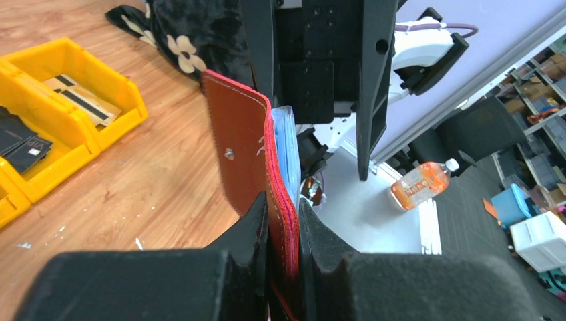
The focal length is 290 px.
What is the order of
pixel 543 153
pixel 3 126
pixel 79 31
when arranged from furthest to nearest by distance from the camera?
pixel 543 153, pixel 79 31, pixel 3 126

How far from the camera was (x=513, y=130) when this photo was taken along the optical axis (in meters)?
2.167

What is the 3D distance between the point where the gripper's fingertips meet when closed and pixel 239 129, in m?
0.046

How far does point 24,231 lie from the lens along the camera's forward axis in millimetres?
382

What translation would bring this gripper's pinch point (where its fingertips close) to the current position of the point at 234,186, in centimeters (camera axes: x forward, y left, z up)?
(3.6, 3.4, 0.4)

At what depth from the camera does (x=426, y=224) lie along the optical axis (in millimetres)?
931

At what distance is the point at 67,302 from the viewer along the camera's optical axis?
31 millimetres

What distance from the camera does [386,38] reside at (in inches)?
6.73

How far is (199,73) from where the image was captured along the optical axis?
27.44 inches

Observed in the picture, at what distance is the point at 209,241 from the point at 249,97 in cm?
42.4

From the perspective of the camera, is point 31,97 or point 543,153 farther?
point 543,153

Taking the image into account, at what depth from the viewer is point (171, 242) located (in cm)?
47.5

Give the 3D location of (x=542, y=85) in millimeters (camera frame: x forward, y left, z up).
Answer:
(4847, -4337, 1317)

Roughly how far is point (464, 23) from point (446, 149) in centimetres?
203.6

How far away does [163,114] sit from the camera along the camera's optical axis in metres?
0.615

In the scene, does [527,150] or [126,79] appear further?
[527,150]

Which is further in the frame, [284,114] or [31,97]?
[31,97]

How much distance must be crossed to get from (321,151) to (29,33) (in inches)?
24.03

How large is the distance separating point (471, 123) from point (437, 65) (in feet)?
7.837

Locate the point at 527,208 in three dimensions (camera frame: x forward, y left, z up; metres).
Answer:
(3.400, -2.860, -0.534)

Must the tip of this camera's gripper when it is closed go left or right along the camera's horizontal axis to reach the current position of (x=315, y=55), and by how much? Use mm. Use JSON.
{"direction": "right", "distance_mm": 20}

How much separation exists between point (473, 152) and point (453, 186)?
48.33 inches

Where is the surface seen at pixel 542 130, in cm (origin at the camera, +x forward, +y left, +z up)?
(436.1, -390.4, 50.1)

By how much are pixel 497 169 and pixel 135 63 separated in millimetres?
5415

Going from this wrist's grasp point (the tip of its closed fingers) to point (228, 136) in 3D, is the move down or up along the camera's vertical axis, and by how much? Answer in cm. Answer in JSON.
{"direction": "up", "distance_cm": 3.4}

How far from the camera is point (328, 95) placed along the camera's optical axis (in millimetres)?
218

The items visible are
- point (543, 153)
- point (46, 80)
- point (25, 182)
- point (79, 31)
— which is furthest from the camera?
point (543, 153)
